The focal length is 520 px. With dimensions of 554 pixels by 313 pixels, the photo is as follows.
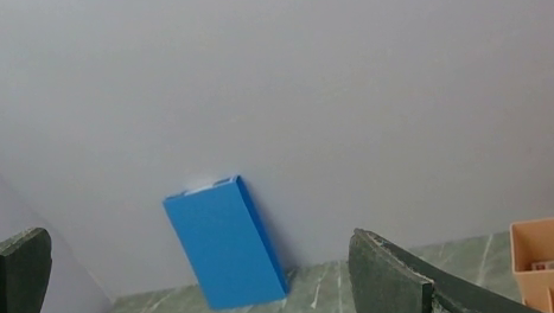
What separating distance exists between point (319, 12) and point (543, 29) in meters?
0.254

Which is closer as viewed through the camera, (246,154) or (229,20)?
(229,20)

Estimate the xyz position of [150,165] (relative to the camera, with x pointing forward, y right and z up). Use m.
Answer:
(0.883, -0.223, -0.016)

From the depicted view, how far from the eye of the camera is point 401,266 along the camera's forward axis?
11.3 cm

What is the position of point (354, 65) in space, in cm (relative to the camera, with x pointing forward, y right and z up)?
(69.9, 9.9, 11.9)

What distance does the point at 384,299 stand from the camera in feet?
0.392

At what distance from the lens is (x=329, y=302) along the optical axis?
2.728ft

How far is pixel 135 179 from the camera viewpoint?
2.991 ft

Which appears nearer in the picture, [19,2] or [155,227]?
[19,2]

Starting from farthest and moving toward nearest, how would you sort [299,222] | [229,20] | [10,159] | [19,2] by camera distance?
[10,159] > [299,222] > [19,2] > [229,20]

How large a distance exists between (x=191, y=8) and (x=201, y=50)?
6.0 centimetres

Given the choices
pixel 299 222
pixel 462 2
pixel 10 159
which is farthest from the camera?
pixel 10 159

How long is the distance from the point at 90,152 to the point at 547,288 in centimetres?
71.9

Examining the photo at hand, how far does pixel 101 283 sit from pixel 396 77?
0.799 m

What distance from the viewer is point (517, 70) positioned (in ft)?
2.153

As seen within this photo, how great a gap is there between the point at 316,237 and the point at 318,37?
355 mm

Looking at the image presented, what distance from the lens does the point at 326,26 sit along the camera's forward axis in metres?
0.677

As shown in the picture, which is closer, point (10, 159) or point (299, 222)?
point (299, 222)

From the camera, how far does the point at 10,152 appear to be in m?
0.948

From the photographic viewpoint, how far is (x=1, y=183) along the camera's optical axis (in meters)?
0.974

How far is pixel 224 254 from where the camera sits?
89.2 cm

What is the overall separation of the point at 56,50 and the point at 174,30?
21.5 cm

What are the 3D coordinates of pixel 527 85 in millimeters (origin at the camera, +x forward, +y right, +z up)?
(666, 301, 85)
